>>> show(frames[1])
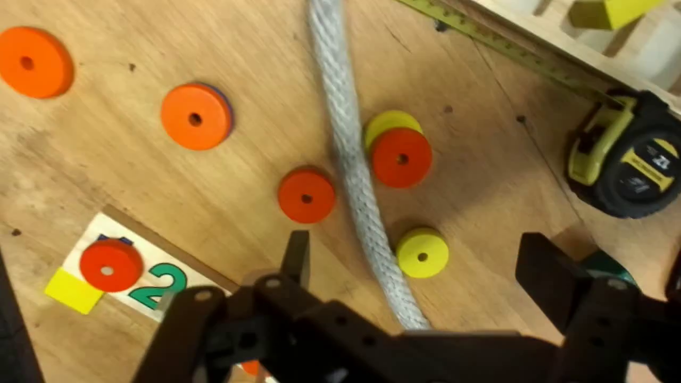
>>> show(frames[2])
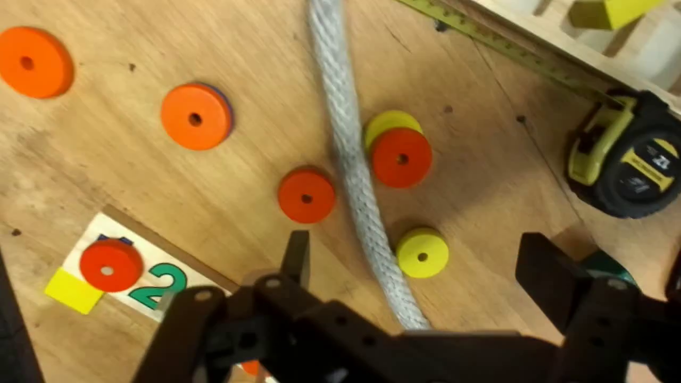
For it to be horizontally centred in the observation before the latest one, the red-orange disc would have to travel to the right.
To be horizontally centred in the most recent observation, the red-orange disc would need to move right.
